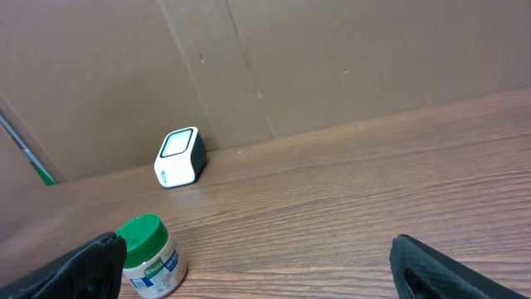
How far does the TCP still need to travel forward to reach the level of the jar (cm)? 15.0
To center the jar on the gripper's axis, what sideways and vertical motion is required (cm)? Positive means right and up. [-12.6, -17.8]
